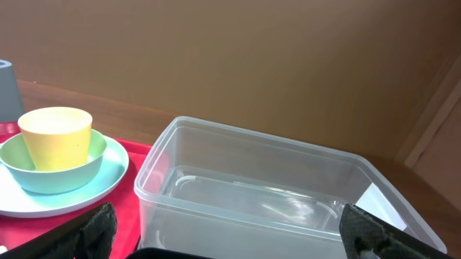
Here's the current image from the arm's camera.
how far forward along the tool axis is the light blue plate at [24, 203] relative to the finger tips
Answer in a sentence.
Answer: In the gripper's forward direction, the gap from the tips to the light blue plate measures 13.8cm.
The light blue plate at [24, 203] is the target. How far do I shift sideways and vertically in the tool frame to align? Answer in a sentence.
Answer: The in-plane displacement from the gripper axis to the light blue plate at [24, 203] amounts to 24.1cm to the left and 12.3cm down.
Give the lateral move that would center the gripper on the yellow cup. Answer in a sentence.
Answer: Compared with the fingertips, the yellow cup sits off to the side by 21.8cm to the left.
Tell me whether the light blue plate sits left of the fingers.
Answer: Yes.
